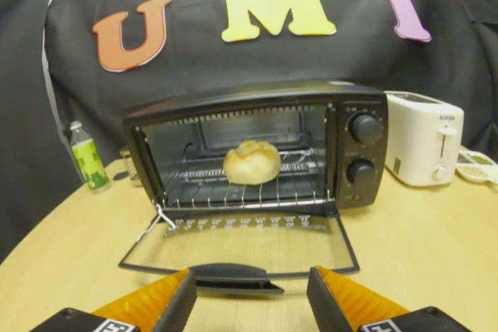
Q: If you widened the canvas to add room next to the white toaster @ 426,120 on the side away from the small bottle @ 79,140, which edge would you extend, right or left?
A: right
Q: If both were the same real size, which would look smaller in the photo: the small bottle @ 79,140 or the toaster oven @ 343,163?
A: the small bottle
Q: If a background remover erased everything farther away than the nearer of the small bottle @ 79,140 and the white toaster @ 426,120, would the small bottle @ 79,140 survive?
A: no
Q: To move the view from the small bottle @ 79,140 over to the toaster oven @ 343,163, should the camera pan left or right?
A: right
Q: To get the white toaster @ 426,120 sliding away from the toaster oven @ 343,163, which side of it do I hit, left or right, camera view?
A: left
